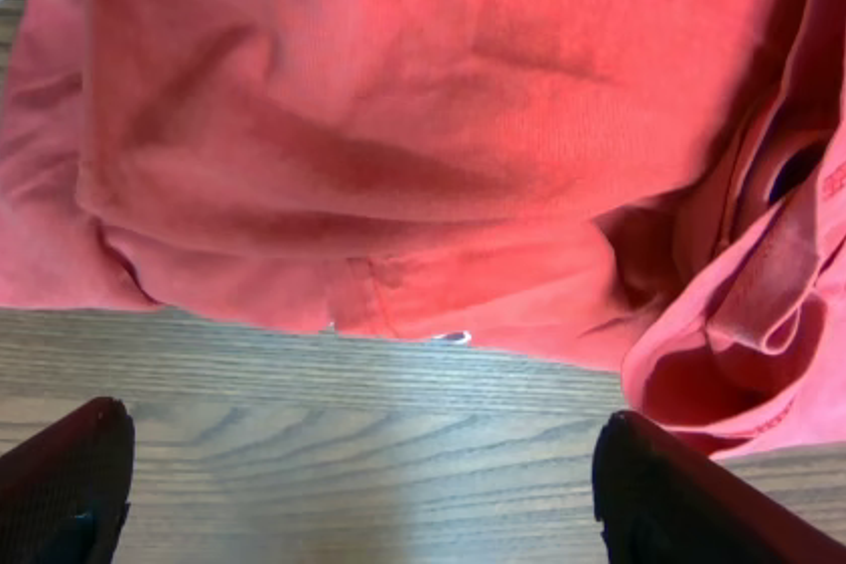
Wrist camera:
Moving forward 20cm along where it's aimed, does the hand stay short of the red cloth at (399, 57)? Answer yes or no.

no

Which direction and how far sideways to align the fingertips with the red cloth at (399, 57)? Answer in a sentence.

In the left-right direction, the red cloth at (399, 57) is displaced from the claw by 0.9cm right.

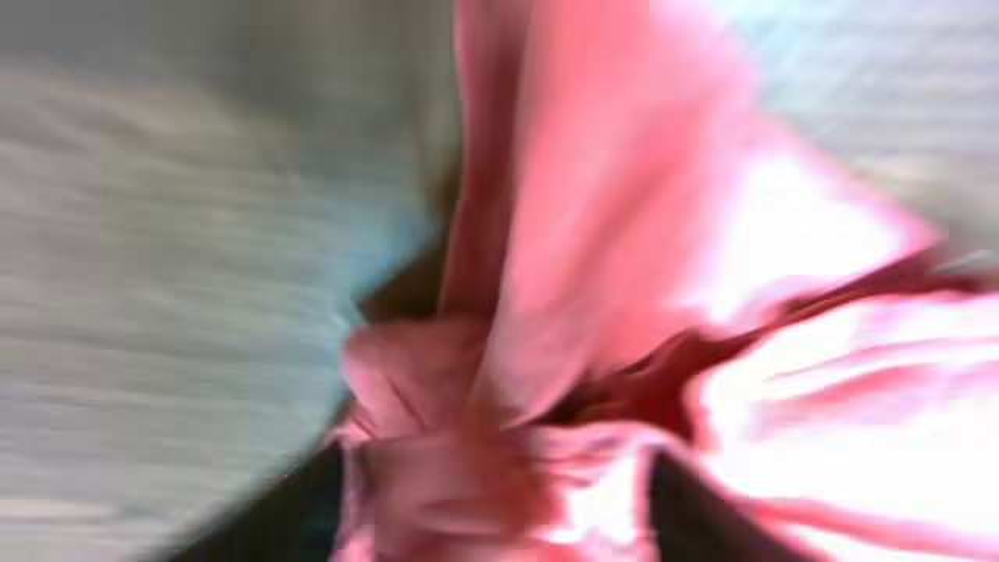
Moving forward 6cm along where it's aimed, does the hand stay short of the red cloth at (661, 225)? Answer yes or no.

no

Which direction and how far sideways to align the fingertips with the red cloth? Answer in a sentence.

In the left-right direction, the red cloth is displaced from the claw by 3.6cm right.

